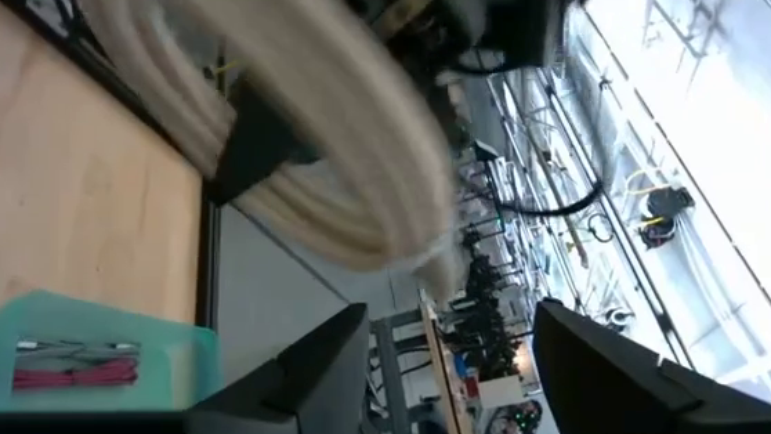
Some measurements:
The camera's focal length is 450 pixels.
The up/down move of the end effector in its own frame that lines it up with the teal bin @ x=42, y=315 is 5.6 in down.
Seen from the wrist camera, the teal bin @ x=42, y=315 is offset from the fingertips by 13.0 in to the left.
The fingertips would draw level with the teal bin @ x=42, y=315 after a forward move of 9.7 in.
